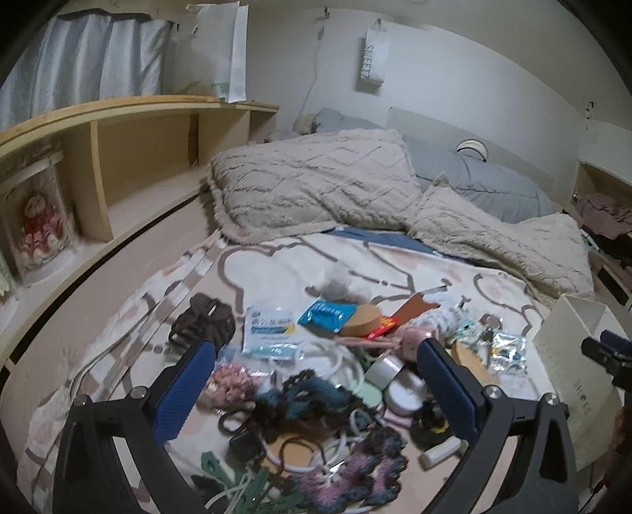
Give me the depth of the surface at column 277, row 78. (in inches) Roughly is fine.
About 37 in.
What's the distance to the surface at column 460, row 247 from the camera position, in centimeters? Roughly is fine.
About 53 cm.
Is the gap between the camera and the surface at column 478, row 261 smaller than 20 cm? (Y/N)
N.
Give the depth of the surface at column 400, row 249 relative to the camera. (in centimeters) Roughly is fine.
About 50 cm.
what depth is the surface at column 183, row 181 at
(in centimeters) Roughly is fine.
About 70 cm.
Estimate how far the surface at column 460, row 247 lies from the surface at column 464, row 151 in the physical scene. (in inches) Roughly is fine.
About 25 in.
